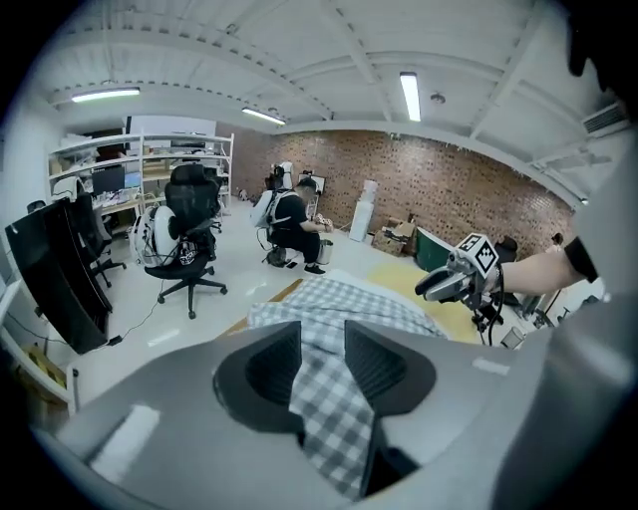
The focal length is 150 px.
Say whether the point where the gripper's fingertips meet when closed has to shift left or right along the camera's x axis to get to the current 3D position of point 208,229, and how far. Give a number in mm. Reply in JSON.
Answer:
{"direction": "left", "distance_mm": 839}

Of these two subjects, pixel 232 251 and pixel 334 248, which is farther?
pixel 334 248

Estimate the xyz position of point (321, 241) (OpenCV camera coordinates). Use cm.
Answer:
(-1.7, -11.9, 213.3)

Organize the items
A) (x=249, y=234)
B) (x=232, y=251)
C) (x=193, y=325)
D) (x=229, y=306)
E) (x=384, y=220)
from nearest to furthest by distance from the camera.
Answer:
(x=193, y=325)
(x=229, y=306)
(x=232, y=251)
(x=249, y=234)
(x=384, y=220)

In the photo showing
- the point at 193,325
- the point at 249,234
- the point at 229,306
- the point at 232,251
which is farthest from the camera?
the point at 249,234

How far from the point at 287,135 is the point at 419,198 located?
13.075 ft

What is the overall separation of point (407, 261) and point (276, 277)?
2350 mm

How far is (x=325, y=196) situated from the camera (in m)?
3.734

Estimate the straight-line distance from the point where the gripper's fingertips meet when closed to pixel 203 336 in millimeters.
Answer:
1296

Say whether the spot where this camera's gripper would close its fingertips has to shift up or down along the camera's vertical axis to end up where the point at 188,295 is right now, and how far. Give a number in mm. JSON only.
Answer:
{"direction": "down", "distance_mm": 328}

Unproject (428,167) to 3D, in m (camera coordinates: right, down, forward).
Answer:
(2.135, -1.668, 2.478)

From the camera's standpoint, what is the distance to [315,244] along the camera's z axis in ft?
5.505

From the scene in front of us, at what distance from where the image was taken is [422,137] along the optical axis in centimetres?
236.3

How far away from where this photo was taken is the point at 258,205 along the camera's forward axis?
4.890 ft

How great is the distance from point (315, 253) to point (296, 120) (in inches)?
167.36

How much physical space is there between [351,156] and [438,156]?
1.892 m

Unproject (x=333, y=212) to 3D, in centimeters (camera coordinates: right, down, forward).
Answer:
(27.0, -94.0, 373.6)

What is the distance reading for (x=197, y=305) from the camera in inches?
41.47

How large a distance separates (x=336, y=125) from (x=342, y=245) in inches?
118.78

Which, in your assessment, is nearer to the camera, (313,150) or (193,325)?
(193,325)

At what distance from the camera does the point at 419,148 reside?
2.463 m

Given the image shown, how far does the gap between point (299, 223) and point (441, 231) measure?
9.472 feet

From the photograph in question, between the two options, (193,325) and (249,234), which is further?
(249,234)

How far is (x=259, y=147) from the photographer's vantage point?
4.383 m

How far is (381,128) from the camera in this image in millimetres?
2688

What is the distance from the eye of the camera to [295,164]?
12.887 feet

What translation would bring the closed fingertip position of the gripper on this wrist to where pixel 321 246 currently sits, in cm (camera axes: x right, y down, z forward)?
(-2.5, -9.9, 192.4)
